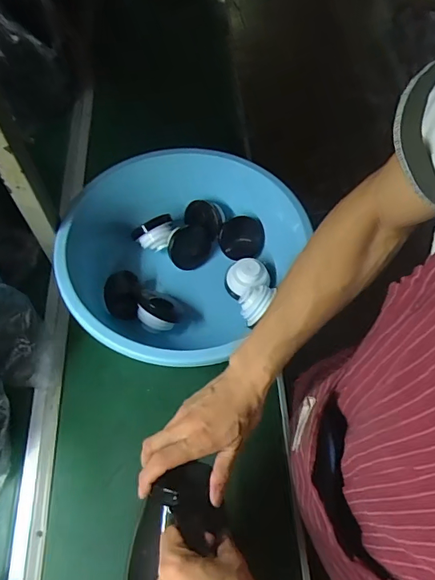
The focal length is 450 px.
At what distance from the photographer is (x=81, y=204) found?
2.340ft

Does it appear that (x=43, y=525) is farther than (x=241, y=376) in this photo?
Yes

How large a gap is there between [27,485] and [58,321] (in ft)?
0.75

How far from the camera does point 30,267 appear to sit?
755 mm

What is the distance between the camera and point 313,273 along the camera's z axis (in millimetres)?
417

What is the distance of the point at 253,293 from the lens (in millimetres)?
683

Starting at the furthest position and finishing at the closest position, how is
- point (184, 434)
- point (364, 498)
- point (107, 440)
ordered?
point (107, 440)
point (184, 434)
point (364, 498)

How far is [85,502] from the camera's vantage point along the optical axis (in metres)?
0.61

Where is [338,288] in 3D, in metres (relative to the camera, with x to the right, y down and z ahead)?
(0.114, -0.001, 0.424)

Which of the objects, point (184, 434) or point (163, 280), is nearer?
point (184, 434)

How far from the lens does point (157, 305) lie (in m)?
0.69

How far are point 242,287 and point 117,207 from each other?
0.25 meters

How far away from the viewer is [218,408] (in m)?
0.47

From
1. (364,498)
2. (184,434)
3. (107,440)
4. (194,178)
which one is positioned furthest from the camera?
(194,178)

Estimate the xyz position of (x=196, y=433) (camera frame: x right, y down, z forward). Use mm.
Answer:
(-21, 145, 457)

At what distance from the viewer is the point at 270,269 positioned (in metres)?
0.77

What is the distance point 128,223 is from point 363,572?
0.59m

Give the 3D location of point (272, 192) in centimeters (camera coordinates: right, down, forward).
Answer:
(8.5, -15.0, 69.3)

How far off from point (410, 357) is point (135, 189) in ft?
1.83

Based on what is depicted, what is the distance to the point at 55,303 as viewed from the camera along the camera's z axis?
2.212 feet

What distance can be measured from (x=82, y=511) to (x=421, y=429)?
489 mm

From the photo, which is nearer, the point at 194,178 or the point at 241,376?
the point at 241,376

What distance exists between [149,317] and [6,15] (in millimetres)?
570
